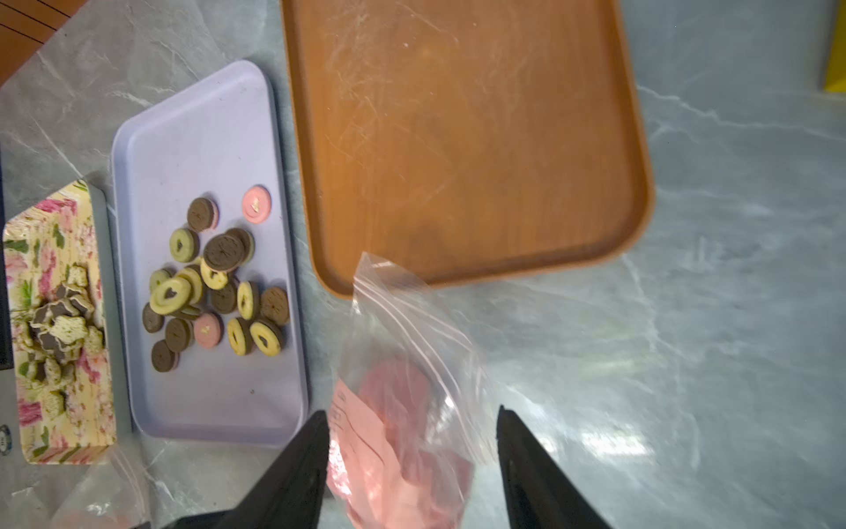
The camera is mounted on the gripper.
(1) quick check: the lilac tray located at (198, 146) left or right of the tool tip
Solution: left
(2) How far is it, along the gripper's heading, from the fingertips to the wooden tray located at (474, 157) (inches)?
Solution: approximately 5.6 in
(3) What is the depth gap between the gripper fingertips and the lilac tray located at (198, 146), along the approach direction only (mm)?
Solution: approximately 243 mm
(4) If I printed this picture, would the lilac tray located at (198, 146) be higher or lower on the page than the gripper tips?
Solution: higher
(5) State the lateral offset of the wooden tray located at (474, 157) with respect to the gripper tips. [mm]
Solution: 39 mm right
